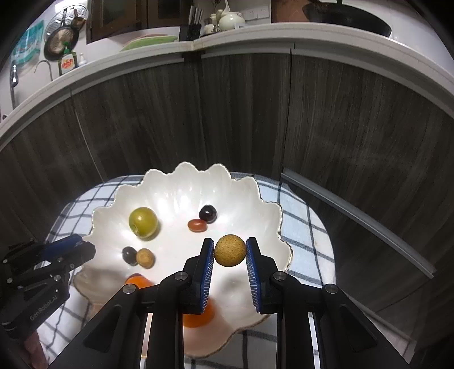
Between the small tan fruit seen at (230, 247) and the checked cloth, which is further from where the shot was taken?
checked cloth
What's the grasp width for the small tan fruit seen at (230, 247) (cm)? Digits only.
2.0
